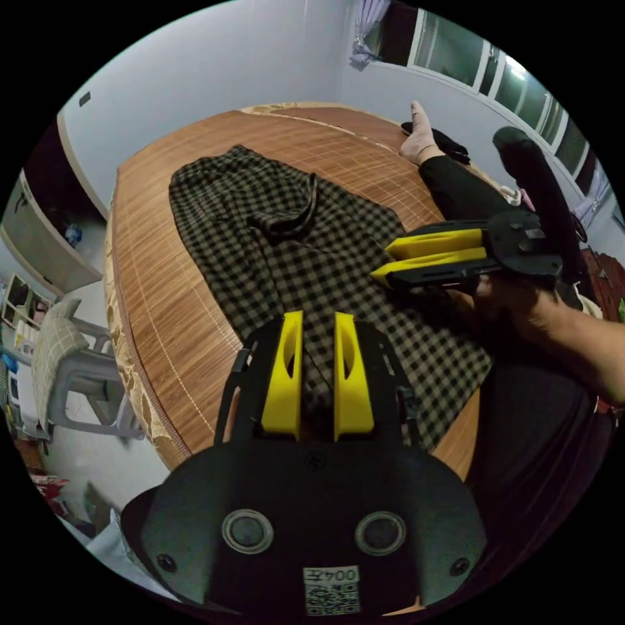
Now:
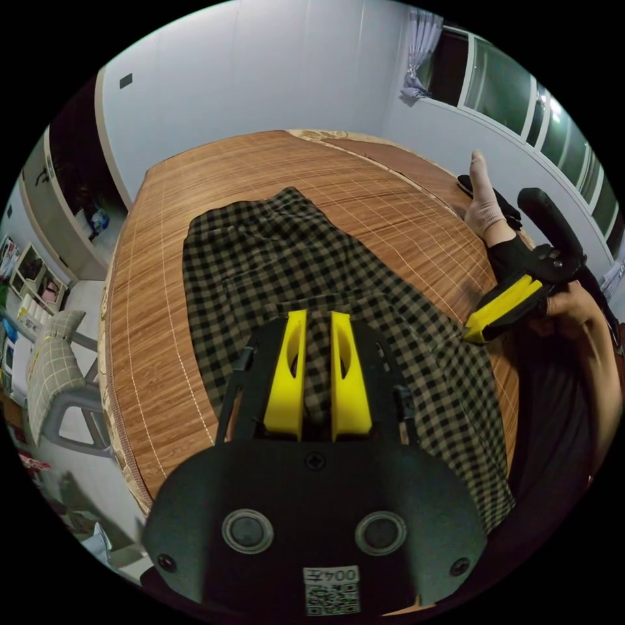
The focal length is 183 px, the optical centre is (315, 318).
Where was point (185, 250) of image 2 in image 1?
[170, 190]
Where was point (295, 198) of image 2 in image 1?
[241, 149]
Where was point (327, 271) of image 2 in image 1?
[259, 178]
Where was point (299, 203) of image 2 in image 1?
[243, 151]
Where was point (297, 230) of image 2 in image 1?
[242, 164]
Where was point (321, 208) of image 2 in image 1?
[263, 153]
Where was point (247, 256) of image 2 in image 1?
[211, 185]
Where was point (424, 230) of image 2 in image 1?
[349, 157]
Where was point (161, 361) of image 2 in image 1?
[155, 251]
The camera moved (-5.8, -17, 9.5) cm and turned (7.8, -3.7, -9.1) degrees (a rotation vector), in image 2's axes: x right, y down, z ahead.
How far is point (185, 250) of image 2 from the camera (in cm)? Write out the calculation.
In image 1: (170, 190)
Lens distortion: too large to triangulate
Estimated depth ≈ 19.8 cm
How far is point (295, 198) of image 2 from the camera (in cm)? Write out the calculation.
In image 1: (241, 149)
Lens distortion: too large to triangulate
Estimated depth ≈ 26.0 cm
